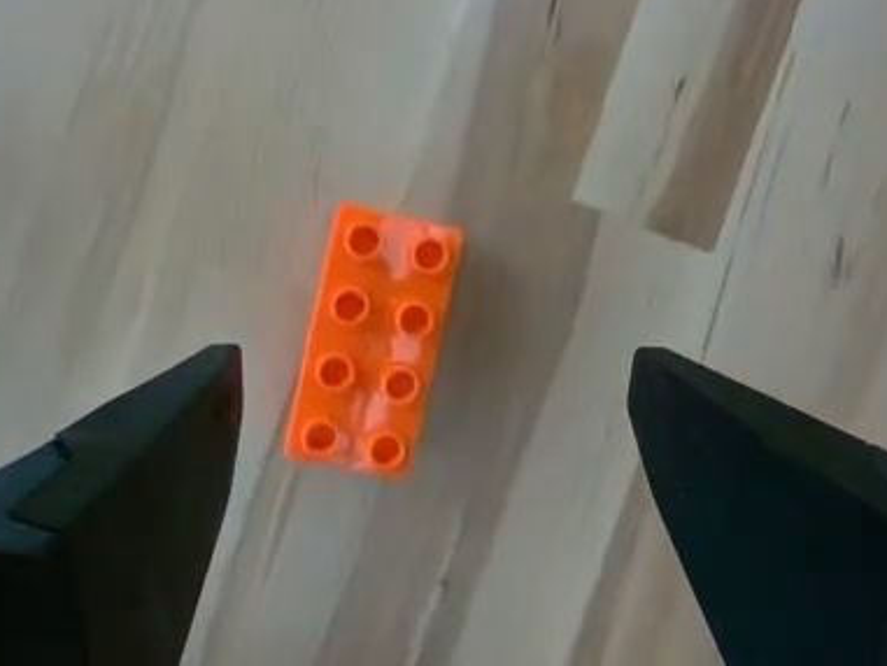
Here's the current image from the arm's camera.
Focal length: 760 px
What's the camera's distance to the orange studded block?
The depth is 18.4 cm.

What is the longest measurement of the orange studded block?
6.3 cm.

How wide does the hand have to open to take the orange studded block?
3.2 cm, roughly.

